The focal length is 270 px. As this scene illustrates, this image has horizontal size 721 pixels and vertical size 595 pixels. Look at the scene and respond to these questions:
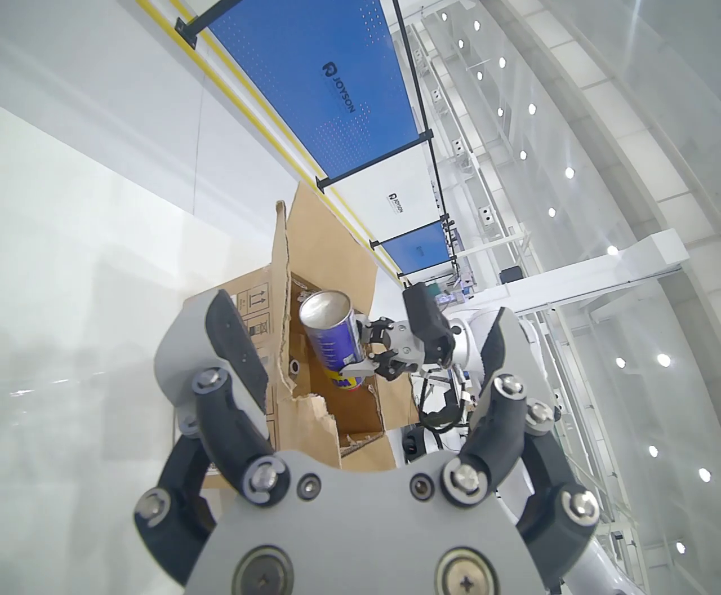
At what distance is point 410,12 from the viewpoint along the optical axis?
23.308 ft

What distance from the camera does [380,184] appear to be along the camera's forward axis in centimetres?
270.4

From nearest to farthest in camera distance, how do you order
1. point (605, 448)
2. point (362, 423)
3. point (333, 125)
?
1. point (362, 423)
2. point (333, 125)
3. point (605, 448)

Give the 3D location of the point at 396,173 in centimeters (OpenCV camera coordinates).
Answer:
(28.0, -120.0, 259.7)

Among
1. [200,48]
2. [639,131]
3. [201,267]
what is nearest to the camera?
[201,267]

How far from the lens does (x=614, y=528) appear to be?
569.5 centimetres

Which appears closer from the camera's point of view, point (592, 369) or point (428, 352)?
point (428, 352)

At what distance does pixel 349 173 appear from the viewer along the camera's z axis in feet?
8.205

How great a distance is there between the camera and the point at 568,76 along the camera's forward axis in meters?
5.951

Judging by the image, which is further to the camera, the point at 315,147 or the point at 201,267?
the point at 315,147

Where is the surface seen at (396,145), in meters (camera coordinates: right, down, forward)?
(0.252, -1.306, 2.290)

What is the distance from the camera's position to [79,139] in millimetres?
808

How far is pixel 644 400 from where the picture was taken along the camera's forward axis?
238.83 inches

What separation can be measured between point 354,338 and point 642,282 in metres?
7.802

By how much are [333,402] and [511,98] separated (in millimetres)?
10111

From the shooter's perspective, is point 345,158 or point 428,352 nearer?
point 428,352

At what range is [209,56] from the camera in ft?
5.163

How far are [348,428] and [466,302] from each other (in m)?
6.507

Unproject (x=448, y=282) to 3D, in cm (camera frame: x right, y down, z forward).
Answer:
(162.4, -29.7, 538.4)

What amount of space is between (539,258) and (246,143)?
7614 millimetres

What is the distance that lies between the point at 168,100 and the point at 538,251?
814.7 centimetres

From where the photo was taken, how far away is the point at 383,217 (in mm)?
3213

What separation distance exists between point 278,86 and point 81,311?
209.5 cm
